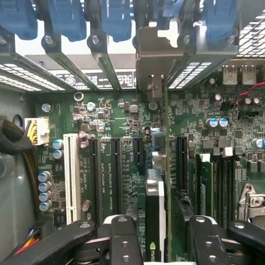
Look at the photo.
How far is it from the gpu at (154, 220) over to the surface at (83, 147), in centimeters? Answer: I'd say 9.6 cm.
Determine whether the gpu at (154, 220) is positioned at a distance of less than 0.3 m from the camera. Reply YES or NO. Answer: YES.
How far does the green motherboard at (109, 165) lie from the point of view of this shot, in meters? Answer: It's about 0.209 m away.
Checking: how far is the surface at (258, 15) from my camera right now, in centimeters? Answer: It's about 10.0 cm away.
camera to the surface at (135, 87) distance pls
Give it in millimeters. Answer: It's roughly 196 mm from the lens.
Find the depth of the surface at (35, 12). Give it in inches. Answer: That's 3.6 in.
